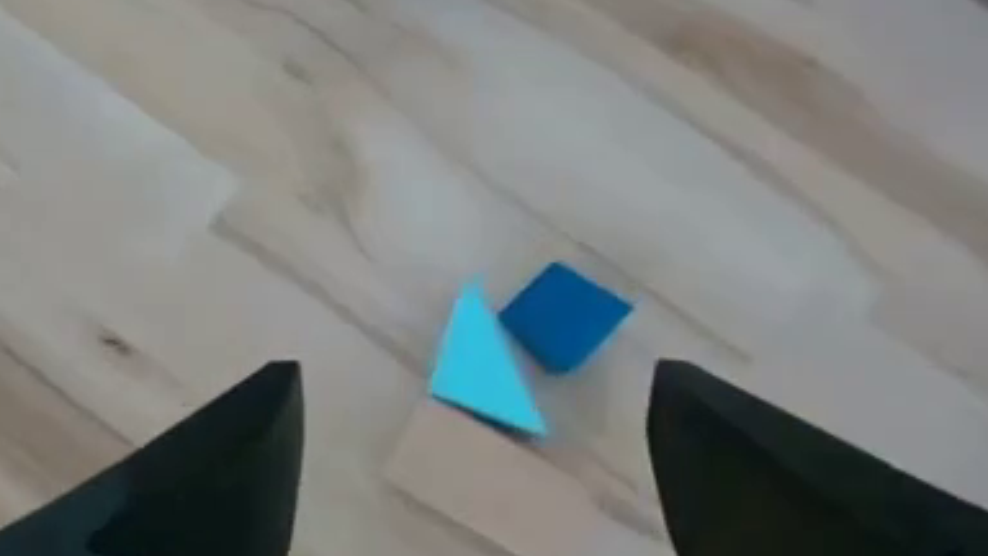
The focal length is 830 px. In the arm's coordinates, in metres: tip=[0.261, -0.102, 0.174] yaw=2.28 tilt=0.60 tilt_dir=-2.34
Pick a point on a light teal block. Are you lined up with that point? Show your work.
Light teal block: pixel (479, 382)
Going straight down, the gripper lands at: (473, 432)
Error right in the picture ~ 0.003 m
Error up in the picture ~ 0.016 m
Picture right, in the arm's axes = (cos(yaw), sin(yaw)) = (cos(2.28), sin(2.28)) = (-0.651, 0.759)
Picture up, in the arm's axes = (-sin(yaw), cos(yaw)) = (-0.759, -0.651)
Move = error right * picture right + error up * picture up = 0.003 * (-0.651, 0.759) + 0.016 * (-0.759, -0.651) = (-0.014, -0.008) m
New position = tip + move = (0.261, -0.102) + (-0.014, -0.008) = (0.247, -0.110) m
Length of the move = sqrt((-0.014)**2 + (-0.008)**2) = 0.016 m
Lined up (within 0.02 m)? 0.016 < 0.02, so yes
